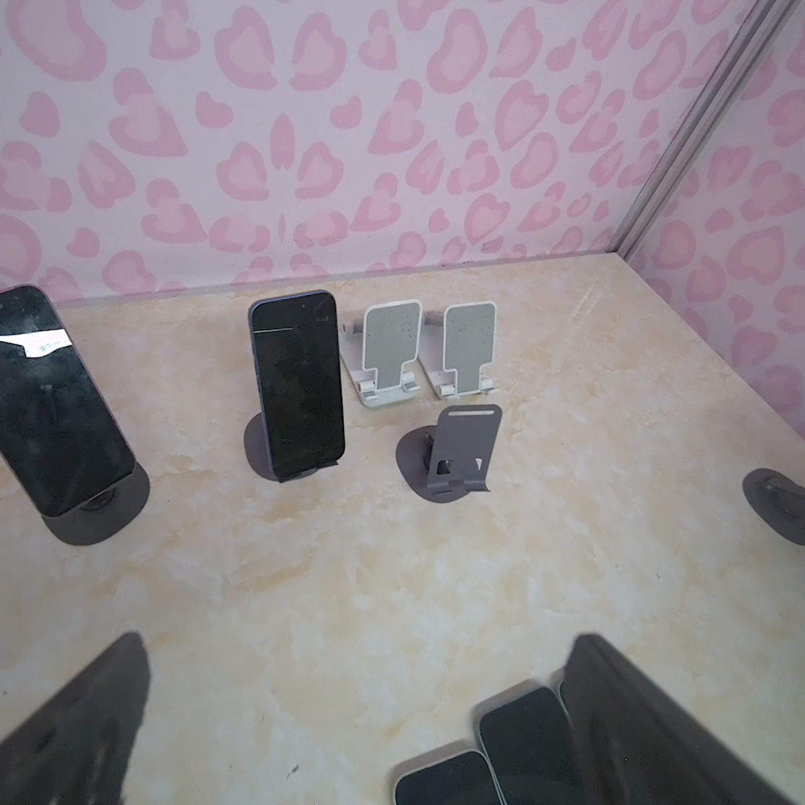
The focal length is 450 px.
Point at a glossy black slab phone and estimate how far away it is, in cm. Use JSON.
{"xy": [455, 781], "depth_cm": 30.8}
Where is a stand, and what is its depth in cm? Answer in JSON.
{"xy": [447, 451], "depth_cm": 40.0}
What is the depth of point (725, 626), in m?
0.405
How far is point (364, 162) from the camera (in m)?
0.550
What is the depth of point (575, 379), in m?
0.569
